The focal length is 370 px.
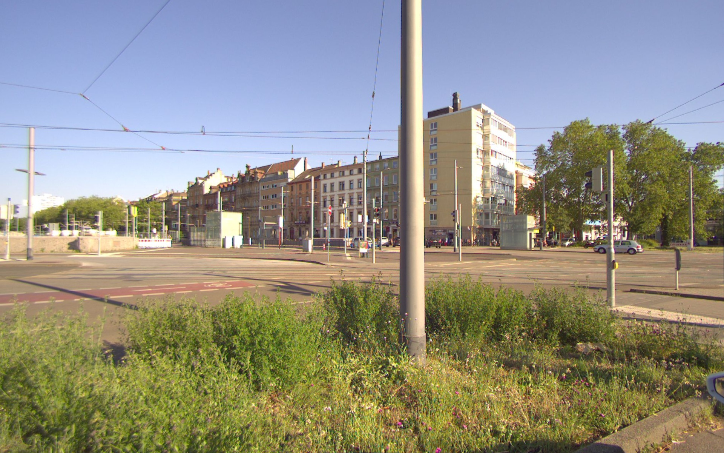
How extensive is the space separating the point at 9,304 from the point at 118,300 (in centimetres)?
195

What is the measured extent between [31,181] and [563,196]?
6913 centimetres

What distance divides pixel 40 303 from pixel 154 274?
6.20 m

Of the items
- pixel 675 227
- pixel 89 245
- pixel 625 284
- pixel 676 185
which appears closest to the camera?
pixel 625 284

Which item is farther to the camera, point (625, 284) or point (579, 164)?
point (579, 164)

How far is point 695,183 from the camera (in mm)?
58105

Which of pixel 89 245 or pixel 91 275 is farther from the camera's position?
pixel 89 245

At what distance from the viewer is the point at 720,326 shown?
623 cm

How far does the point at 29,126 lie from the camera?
20.7 meters

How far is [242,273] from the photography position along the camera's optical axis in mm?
14258

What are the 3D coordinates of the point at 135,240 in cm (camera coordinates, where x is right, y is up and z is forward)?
(-2526, -119, 4093)

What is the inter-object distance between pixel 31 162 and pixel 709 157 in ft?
278

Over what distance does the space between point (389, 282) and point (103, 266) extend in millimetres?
17489

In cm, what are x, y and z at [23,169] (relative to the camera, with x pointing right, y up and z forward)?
(-1870, 313, 2037)

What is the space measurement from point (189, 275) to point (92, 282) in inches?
119

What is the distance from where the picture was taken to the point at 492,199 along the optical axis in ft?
221

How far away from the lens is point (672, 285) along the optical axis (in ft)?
34.6

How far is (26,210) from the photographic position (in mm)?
20601

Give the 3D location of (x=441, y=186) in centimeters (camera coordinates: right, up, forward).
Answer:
(1392, 741, 6701)

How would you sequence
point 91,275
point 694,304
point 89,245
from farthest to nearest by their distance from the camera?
point 89,245 > point 91,275 > point 694,304

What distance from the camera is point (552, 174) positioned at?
195 ft

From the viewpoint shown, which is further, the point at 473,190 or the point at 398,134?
the point at 473,190

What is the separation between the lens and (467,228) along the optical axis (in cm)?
6373
